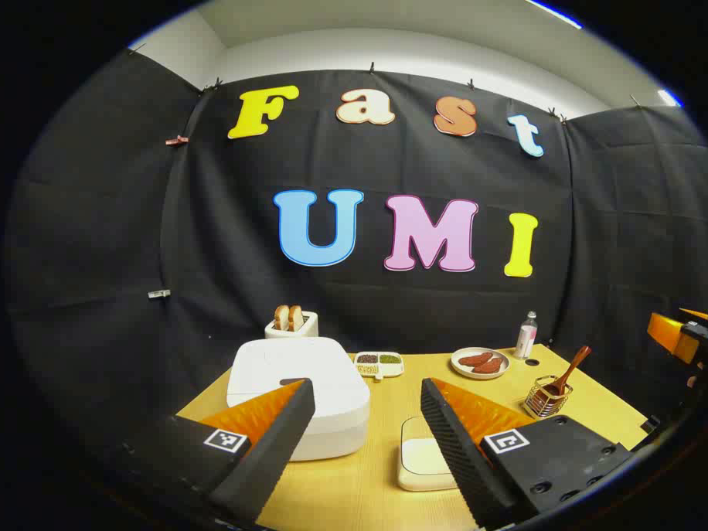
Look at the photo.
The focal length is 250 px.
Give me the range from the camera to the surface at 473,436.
67 mm
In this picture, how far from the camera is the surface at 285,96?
815 mm
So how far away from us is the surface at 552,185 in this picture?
790 mm
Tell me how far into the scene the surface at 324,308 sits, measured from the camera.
899 mm
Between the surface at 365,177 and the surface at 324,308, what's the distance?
569 mm
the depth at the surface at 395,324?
881 mm
